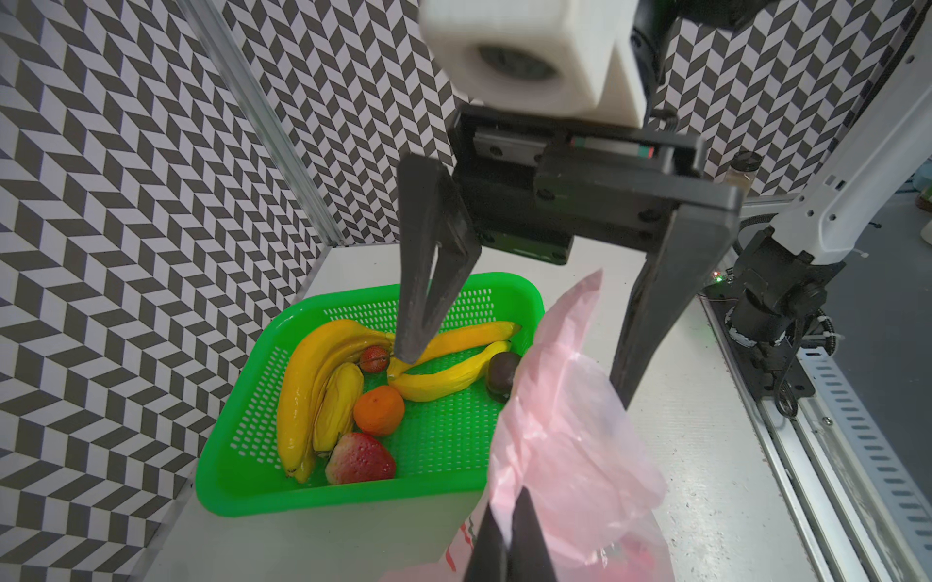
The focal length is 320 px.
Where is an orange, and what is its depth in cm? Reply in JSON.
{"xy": [380, 405], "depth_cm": 39.6}
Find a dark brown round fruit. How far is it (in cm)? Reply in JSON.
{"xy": [503, 364], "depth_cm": 40.9}
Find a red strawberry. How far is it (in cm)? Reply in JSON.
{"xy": [360, 459], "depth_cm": 36.0}
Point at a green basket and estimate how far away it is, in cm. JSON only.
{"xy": [441, 439], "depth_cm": 40.5}
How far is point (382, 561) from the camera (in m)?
0.346
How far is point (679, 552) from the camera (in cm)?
32.4
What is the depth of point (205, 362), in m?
0.462
